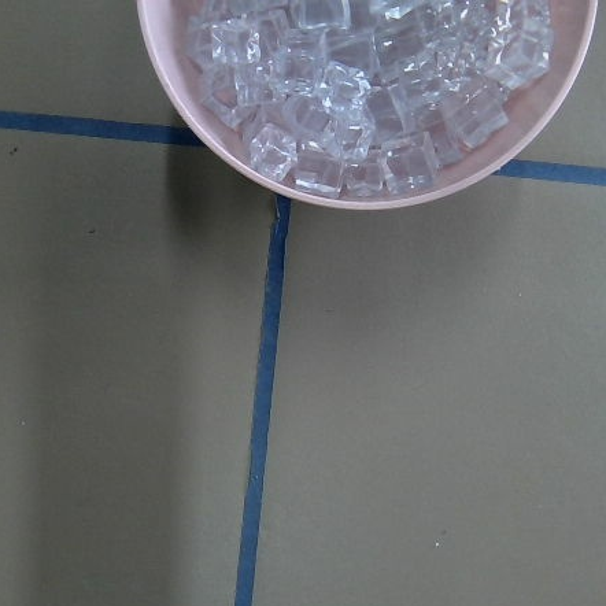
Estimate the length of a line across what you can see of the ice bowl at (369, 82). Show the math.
True span ≈ 17.0 cm
Edges: (173, 104), (560, 104)
Span in the image = 560 - 173 = 387 px
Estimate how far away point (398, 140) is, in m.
0.316
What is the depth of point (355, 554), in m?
0.383
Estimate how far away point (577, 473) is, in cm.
38.1
